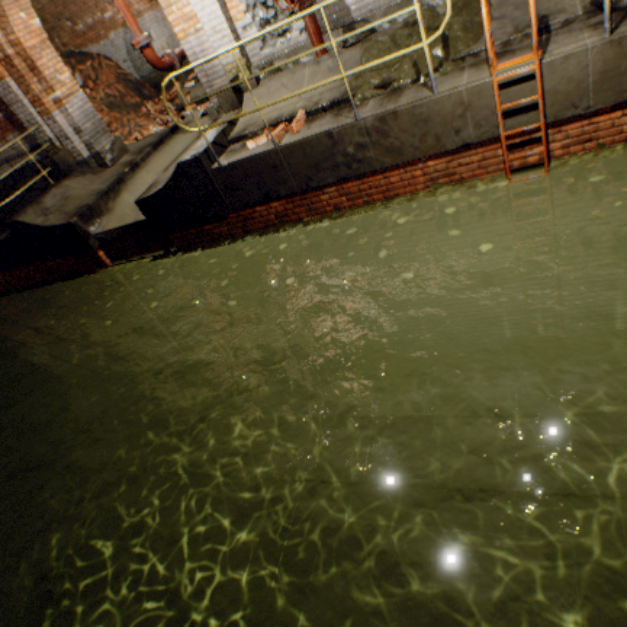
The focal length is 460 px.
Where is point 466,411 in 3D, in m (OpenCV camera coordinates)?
(2.63, 1.71, 7.90)

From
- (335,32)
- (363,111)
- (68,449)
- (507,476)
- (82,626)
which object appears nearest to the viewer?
(363,111)

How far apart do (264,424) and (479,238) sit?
5.64 m

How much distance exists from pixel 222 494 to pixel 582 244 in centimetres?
765

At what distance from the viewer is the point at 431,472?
24.9 ft

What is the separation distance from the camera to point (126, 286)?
982 cm

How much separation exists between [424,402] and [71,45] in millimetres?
14701

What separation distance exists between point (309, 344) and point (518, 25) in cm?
609

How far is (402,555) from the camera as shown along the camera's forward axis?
703 centimetres

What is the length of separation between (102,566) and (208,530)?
7.99ft

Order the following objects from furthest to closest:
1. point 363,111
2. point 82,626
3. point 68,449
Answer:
1. point 68,449
2. point 82,626
3. point 363,111

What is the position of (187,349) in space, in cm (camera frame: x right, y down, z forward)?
(-302, 89, 1114)

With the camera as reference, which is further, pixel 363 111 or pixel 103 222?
pixel 103 222

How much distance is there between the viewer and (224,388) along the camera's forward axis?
419 inches

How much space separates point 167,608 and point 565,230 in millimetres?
8885

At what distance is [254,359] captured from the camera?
10.4 m

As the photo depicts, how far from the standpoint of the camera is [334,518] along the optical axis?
784 centimetres

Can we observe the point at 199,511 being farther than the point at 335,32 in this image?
Yes

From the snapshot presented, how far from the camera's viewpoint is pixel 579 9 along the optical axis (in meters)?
5.57

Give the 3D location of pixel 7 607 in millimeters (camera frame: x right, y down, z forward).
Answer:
(-6367, 6144, 9294)

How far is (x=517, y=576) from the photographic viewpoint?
6226 millimetres

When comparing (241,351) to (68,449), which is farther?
(68,449)

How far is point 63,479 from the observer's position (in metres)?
11.4
